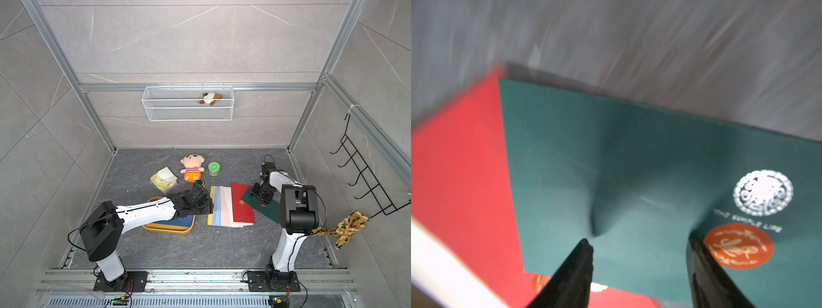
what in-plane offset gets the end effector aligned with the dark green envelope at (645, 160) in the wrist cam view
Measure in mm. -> Right by 0 mm, up by 44 mm.
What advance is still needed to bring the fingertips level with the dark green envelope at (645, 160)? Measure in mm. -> About 7 mm.
